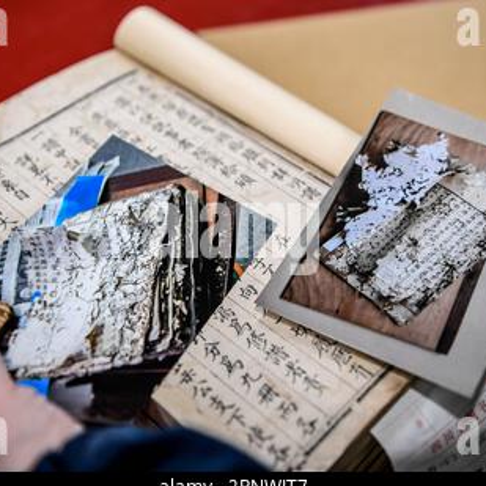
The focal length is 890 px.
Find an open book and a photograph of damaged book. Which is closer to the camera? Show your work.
Open book: pixel (206, 145), depth ≈ 50.5 cm
Photograph of damaged book: pixel (112, 269), depth ≈ 44.4 cm
Depths: 44.4 < 50.5
Closer: photograph of damaged book
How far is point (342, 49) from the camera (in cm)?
65.3
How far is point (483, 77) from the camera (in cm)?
63.0
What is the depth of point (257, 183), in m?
0.48
